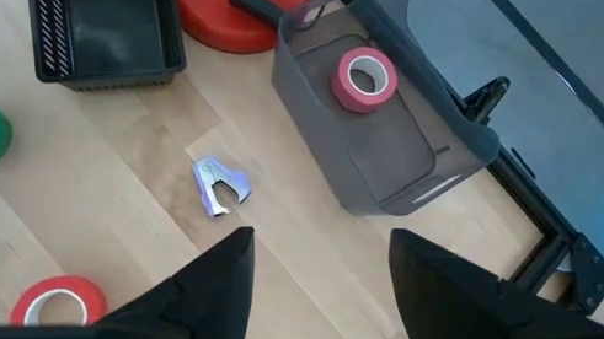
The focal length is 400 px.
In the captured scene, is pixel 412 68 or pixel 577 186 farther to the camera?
pixel 577 186

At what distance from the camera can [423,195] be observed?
0.36 m

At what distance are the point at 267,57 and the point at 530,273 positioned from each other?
351 millimetres

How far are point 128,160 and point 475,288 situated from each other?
340mm

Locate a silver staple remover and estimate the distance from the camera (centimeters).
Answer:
[210,173], 35.5 centimeters

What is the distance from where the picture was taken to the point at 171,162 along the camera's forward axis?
1.192 ft

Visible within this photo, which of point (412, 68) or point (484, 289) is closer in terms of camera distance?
point (484, 289)

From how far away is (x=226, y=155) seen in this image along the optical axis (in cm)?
37.8

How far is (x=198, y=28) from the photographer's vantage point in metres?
0.38

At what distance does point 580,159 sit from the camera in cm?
161.7

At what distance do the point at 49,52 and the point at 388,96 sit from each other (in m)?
0.30

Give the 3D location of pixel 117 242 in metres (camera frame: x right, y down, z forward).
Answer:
(-0.158, 0.063, 0.335)

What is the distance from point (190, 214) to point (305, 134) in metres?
0.13

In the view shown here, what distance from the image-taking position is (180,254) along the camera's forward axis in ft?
1.14

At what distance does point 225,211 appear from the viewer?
34.5cm

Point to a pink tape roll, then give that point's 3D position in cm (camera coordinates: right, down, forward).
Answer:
(362,79), at (6.2, -9.4, 42.0)

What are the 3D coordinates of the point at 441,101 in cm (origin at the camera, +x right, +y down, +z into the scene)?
(14.1, -6.9, 41.3)

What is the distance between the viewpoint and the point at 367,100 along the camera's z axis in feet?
1.30

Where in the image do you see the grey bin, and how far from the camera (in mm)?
(390,143), 424 mm

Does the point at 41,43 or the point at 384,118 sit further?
the point at 384,118
